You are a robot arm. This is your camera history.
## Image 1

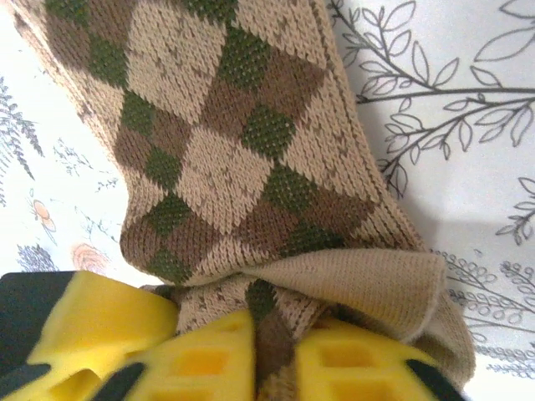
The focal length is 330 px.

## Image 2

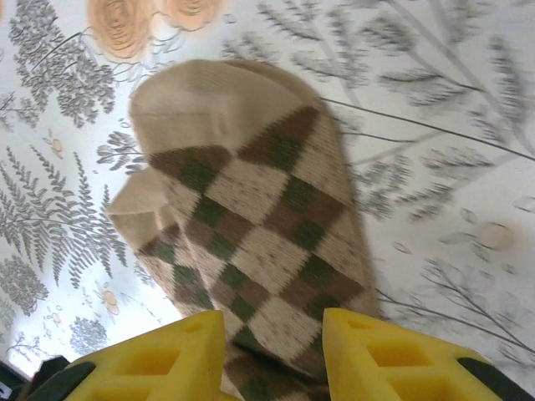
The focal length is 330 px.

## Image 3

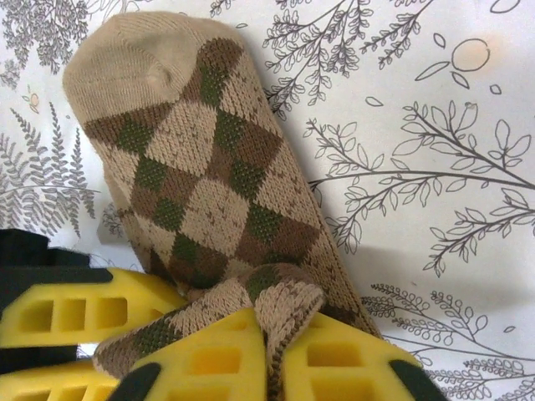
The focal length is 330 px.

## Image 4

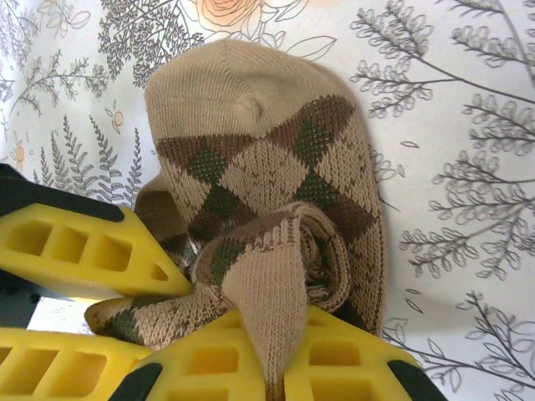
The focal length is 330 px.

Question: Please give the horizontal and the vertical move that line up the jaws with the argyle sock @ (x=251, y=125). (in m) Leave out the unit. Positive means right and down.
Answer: (-0.007, -0.048)

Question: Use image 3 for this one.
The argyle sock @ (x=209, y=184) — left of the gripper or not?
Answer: yep

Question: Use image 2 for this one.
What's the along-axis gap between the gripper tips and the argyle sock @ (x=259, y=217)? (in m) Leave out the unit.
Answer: 0.044

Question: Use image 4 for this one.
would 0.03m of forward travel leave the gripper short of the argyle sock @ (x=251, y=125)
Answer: yep

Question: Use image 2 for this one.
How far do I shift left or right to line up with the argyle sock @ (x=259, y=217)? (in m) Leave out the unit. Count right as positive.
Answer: -0.005

